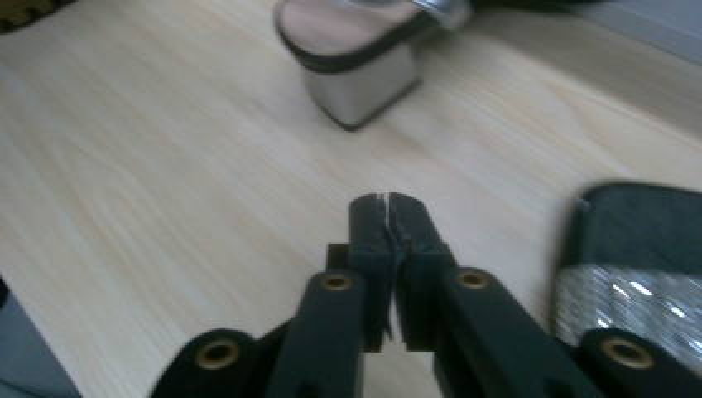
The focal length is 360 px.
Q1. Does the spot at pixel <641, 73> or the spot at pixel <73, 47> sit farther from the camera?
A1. spot at pixel <73, 47>

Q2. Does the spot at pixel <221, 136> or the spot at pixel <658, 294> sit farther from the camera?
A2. spot at pixel <221, 136>

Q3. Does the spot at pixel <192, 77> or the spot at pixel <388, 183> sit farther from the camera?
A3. spot at pixel <192, 77>

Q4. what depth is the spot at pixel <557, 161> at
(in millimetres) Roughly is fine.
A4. 171

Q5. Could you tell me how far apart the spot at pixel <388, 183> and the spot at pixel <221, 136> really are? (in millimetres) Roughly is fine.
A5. 97

